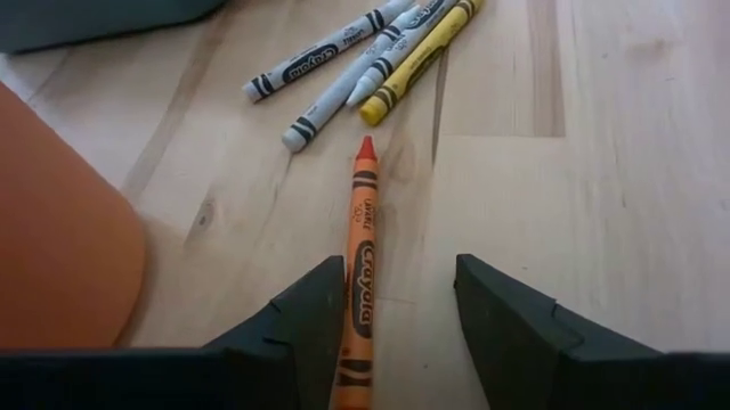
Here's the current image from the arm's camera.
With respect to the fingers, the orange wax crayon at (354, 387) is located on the left.
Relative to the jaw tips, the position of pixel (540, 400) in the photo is lower.
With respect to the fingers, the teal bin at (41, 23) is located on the left.
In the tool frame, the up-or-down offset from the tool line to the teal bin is 83 millimeters up.
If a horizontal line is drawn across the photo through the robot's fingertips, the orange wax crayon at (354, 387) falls below it.
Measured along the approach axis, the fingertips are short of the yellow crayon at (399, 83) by 56 millimeters.
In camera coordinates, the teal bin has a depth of 207 millimeters.
